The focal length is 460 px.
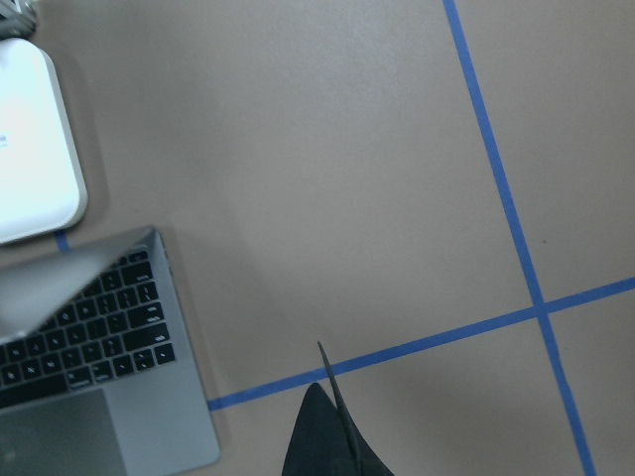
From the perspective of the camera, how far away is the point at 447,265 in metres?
0.407

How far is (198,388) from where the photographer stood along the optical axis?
402 mm

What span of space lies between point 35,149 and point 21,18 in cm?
11.7

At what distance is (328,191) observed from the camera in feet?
1.346

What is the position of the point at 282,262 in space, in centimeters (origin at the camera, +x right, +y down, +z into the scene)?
(-3.2, 2.3, 40.9)

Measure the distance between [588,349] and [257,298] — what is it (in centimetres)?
29.6

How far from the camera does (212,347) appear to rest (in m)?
0.409

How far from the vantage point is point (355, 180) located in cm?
41.0

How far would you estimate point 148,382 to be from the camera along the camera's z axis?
0.403 meters

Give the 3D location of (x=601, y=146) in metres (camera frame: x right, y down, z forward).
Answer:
(0.252, -0.080, 0.406)

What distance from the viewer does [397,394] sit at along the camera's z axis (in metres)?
0.405

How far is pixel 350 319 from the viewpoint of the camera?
40.6 centimetres

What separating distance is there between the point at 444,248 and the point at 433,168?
73 mm

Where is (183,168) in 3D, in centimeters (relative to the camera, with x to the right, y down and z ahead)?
(-12.2, -6.2, 41.5)

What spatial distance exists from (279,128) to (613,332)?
34.8 cm

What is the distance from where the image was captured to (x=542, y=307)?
1.326 feet

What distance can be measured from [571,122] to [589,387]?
0.772 feet

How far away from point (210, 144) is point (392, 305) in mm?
219
